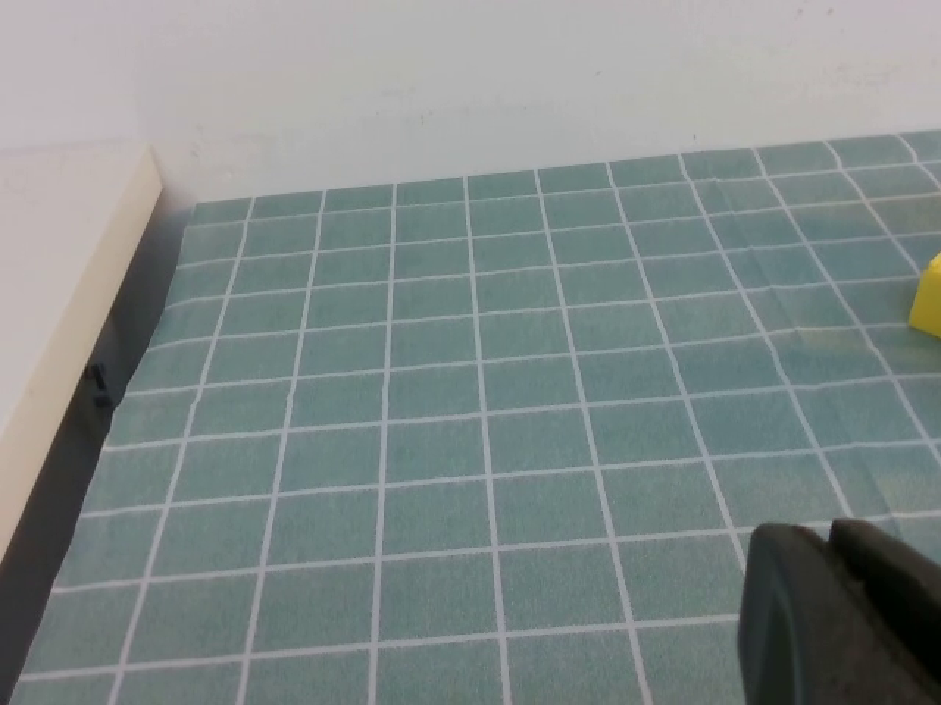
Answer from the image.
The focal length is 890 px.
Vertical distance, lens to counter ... 294 mm
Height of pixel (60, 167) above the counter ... 45 mm
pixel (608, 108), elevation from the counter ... 38 mm
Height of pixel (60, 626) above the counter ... 0 mm
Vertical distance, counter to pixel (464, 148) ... 19 mm
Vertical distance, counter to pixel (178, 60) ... 97 mm
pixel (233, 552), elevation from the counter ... 0 mm
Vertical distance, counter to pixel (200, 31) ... 114 mm
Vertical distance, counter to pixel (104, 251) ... 35 mm
